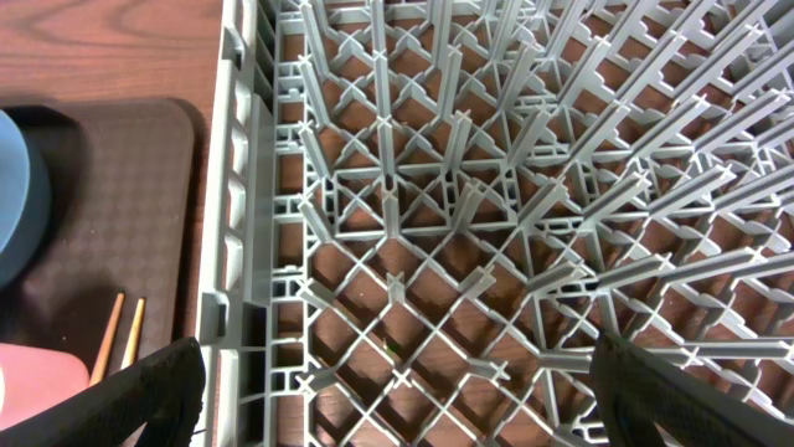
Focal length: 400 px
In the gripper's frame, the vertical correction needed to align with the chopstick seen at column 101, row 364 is 15.5 cm down.
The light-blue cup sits 35.3 cm from the gripper's fingertips.
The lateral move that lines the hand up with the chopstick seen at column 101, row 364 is 22.4 cm to the left.
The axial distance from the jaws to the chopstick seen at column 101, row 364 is 15.8 cm.
